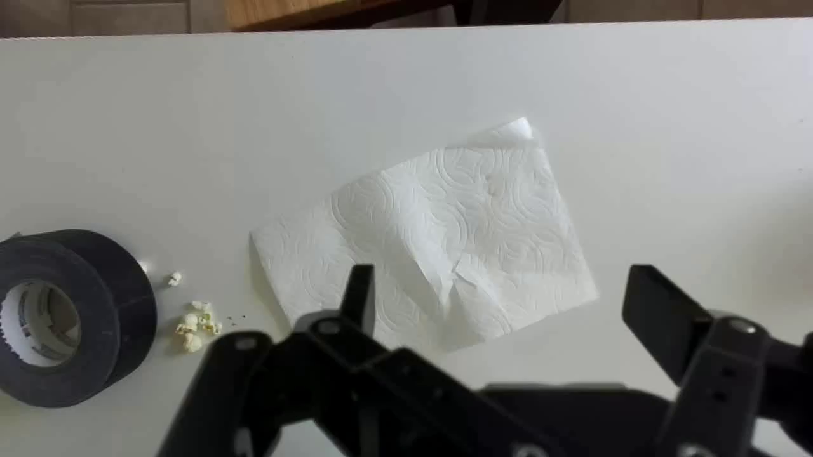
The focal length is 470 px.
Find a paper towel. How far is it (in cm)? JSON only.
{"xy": [496, 216], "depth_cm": 42.6}
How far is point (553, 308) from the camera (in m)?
0.431
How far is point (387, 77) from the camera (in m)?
0.422
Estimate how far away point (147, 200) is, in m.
0.449
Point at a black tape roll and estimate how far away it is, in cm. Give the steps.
Position in the image: (120, 305)
Opposite edges: (78, 229), (78, 404)
Span in pixels = 404 − 229 = 175 px
True span ≈ 15.4 cm
Distance = focal length × true span / span in pixels = 470 × 15.4 / 175 = 41.4 cm
